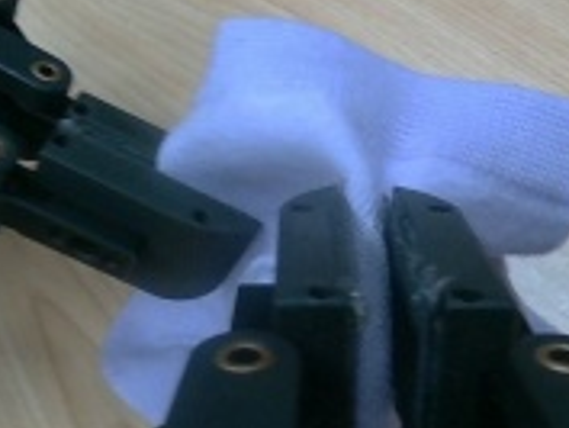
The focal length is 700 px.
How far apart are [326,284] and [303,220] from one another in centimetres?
1.6

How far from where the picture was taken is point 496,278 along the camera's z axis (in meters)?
0.08

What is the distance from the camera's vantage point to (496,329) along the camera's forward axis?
0.239 feet

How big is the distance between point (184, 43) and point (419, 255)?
0.18 metres

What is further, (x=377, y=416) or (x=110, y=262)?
(x=110, y=262)

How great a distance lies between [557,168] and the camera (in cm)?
10.2

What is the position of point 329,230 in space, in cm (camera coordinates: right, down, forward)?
(0.6, 0.2, 8.8)

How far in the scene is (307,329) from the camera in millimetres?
74

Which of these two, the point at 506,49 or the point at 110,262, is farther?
the point at 506,49

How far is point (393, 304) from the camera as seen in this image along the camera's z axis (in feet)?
0.29

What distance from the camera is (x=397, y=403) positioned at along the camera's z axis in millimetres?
85

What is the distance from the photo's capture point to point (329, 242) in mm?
85

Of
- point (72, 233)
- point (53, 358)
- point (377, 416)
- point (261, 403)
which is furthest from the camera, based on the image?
point (53, 358)

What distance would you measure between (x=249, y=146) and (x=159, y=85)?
0.14 m

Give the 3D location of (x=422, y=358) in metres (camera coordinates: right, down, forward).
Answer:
(0.015, 0.016, 0.076)

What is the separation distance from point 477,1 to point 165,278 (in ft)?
0.52

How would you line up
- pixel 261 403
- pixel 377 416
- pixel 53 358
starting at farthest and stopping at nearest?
pixel 53 358 > pixel 377 416 > pixel 261 403

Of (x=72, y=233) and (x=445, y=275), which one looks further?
(x=72, y=233)

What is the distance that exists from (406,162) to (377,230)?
0.01 m

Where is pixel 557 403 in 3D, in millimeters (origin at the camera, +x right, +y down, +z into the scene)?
(25, 17, 63)

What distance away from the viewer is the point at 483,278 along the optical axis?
0.08 m

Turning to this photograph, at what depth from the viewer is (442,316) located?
0.07 metres
